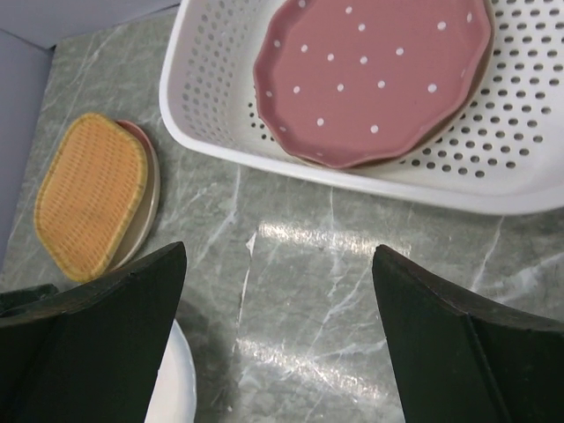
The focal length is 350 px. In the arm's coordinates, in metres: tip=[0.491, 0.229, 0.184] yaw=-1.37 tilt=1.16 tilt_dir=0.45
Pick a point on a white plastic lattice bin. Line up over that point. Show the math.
White plastic lattice bin: at (498, 163)
Spot straight below the gripper: (379, 269)
Gap right in the image ~ 0.094 m
Gap up in the image ~ 0.075 m
Image right, in the arm's axes = (cos(yaw), sin(yaw)) = (cos(-1.37), sin(-1.37)) = (0.199, -0.980)
Image up, in the arm's axes = (-sin(yaw), cos(yaw)) = (0.980, 0.199)
Move = gap right * image right + gap up * image up = 0.094 * (0.199, -0.980) + 0.075 * (0.980, 0.199) = (0.092, -0.077) m
New position = tip + move = (0.491, 0.229) + (0.092, -0.077) = (0.583, 0.152) m
Length of the move = sqrt(0.092**2 + (-0.077)**2) = 0.120 m
Lined up to begin with (within 0.02 m)? 0.120 >= 0.02, so no
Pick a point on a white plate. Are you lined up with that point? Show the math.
White plate: at (173, 400)
Spot straight below the gripper: (379, 269)
Gap right in the image ~ -0.217 m
Gap up in the image ~ -0.130 m
Image right, in the arm's axes = (cos(yaw), sin(yaw)) = (cos(-1.37), sin(-1.37)) = (0.199, -0.980)
Image up, in the arm's axes = (-sin(yaw), cos(yaw)) = (0.980, 0.199)
Move = gap right * image right + gap up * image up = -0.217 * (0.199, -0.980) + (-0.130) * (0.980, 0.199) = (-0.171, 0.187) m
New position = tip + move = (0.491, 0.229) + (-0.171, 0.187) = (0.320, 0.416) m
Length of the move = sqrt((-0.171)**2 + 0.187**2) = 0.253 m
Lined up (within 0.02 m)? 0.253 >= 0.02, so no
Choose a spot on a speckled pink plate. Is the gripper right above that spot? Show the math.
Speckled pink plate: at (359, 77)
Spot straight below the gripper: (379, 269)
Gap right in the image ~ 0.001 m
Gap up in the image ~ 0.160 m
Image right, in the arm's axes = (cos(yaw), sin(yaw)) = (cos(-1.37), sin(-1.37)) = (0.199, -0.980)
Image up, in the arm's axes = (-sin(yaw), cos(yaw)) = (0.980, 0.199)
Move = gap right * image right + gap up * image up = 0.001 * (0.199, -0.980) + 0.160 * (0.980, 0.199) = (0.157, 0.031) m
New position = tip + move = (0.491, 0.229) + (0.157, 0.031) = (0.648, 0.260) m
Length of the move = sqrt(0.157**2 + 0.031**2) = 0.160 m
Lined up (within 0.02 m)? 0.160 >= 0.02, so no
